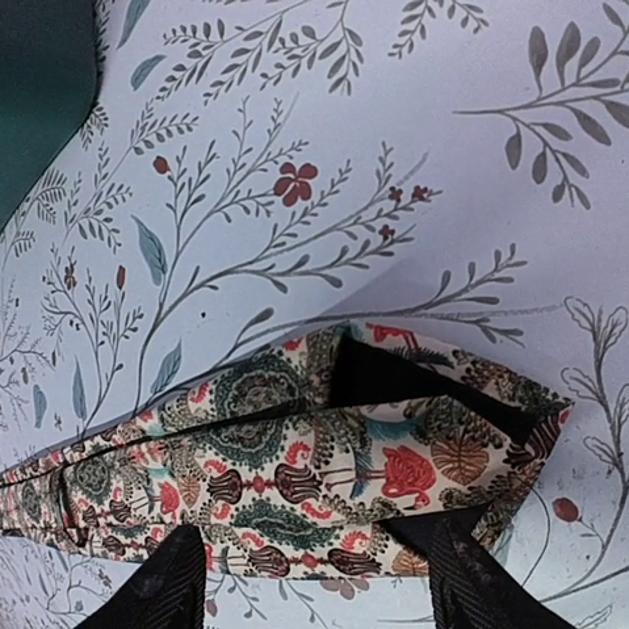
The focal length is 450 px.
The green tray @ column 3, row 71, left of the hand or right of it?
left
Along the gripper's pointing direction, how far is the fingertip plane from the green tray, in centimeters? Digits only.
9.9
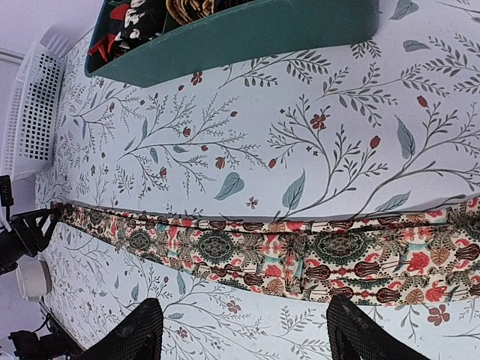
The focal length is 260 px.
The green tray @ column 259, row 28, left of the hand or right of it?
right
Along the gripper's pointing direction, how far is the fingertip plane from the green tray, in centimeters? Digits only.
13.0
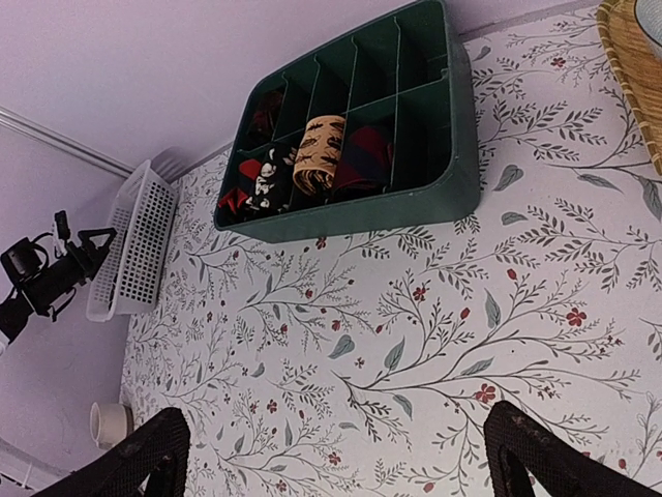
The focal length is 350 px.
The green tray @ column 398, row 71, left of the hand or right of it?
right
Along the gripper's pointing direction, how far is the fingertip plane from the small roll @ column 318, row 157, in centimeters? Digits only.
26.7
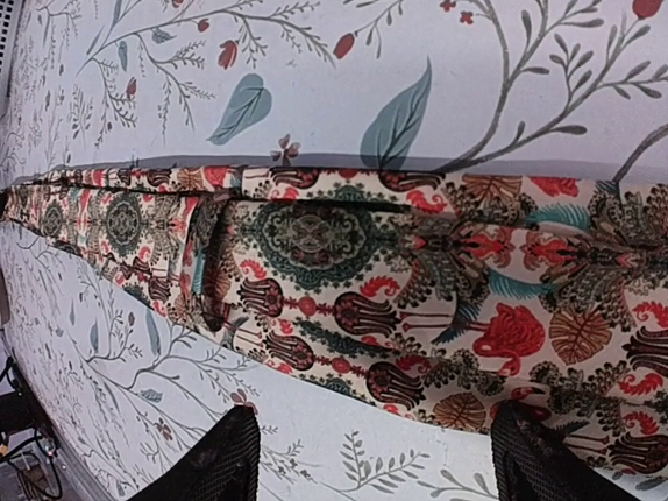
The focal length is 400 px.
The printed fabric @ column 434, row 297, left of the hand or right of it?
right
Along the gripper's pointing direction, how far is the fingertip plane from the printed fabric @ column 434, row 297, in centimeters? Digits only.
1.4
